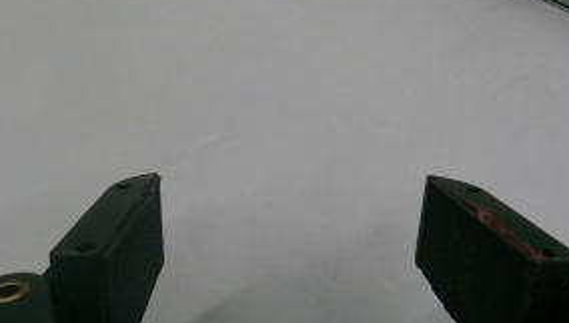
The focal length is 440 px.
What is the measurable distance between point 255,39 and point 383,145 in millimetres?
85

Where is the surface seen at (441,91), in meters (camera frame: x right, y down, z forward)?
(0.064, -0.029, 0.187)

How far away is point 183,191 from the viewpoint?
14.5 centimetres

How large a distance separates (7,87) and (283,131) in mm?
121

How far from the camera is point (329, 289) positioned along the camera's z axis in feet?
0.406

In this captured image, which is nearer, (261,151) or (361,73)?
(261,151)

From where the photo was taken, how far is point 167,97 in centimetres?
17.8

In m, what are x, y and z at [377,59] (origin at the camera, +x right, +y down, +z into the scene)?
(0.041, -0.045, 0.201)

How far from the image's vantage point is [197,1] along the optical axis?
9.09 inches

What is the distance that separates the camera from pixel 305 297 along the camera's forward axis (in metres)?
0.122

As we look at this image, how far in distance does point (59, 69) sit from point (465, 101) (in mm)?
174

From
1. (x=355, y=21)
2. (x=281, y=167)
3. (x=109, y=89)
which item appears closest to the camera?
(x=281, y=167)

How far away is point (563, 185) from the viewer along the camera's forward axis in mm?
155

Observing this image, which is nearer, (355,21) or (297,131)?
(297,131)

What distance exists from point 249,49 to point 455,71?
9.1 cm

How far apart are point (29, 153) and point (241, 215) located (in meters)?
0.085

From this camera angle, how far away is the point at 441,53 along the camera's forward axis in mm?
205

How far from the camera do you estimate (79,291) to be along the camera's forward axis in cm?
6.4

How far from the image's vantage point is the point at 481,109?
180 mm

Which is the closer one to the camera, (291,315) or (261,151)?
(291,315)

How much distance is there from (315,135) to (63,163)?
0.306 feet

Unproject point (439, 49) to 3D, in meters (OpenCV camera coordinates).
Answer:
(0.070, -0.051, 0.207)

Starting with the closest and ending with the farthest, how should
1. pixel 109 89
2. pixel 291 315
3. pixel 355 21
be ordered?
pixel 291 315, pixel 109 89, pixel 355 21
